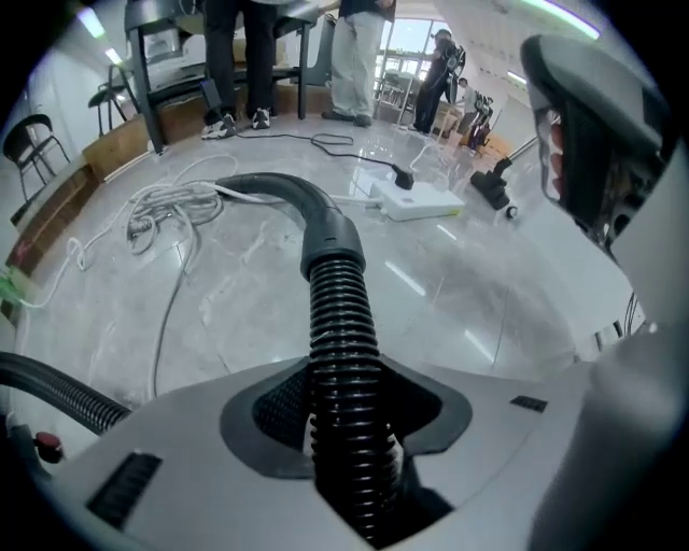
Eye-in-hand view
Question: Determine whether pixel (440, 321) is located at a distance greater than 100mm from the camera. Reply YES or NO.
Answer: YES.

Question: I'd like the distance from the camera to pixel (253, 311). Reply in plain English.
Answer: 154mm from the camera.

Question: what depth is pixel (441, 355) at
Reply in plain English.
Answer: Somewhere near 164mm.

